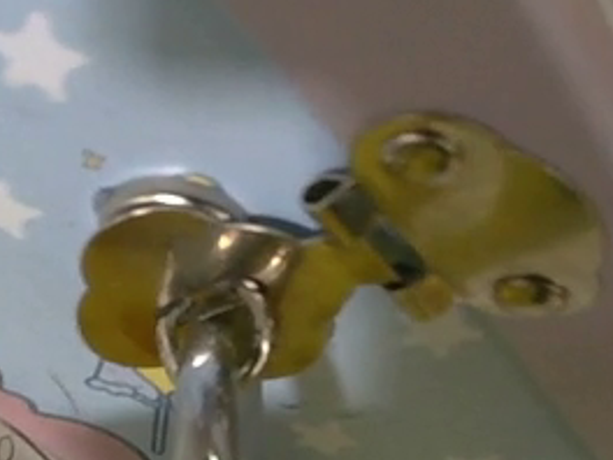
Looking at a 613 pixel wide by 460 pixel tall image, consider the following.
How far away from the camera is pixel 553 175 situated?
0.178ft

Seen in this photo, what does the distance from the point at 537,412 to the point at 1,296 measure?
0.047 m

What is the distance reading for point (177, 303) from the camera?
70 mm

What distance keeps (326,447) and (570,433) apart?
0.023 metres

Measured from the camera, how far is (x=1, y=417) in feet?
0.324

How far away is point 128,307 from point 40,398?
28 mm

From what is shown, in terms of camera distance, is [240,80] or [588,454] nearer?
[240,80]

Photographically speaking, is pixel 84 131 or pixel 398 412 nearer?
pixel 84 131

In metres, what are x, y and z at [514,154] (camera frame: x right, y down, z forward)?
(0.012, -0.004, 0.053)

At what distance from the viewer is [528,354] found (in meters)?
0.068

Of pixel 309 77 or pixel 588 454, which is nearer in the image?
pixel 309 77

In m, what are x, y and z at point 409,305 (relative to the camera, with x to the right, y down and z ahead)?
(0.007, 0.005, 0.065)

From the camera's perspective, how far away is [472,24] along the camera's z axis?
4.8cm

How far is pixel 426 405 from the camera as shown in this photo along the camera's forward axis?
0.265 feet

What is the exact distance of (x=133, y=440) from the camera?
0.097 meters

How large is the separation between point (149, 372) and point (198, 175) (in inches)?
1.18

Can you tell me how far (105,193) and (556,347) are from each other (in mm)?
34

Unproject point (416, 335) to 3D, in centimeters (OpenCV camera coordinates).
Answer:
(0.8, 0.8, 7.3)

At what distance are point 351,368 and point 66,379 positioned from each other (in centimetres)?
3.0

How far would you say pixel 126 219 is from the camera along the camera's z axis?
6.3 cm

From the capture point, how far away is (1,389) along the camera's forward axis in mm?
94
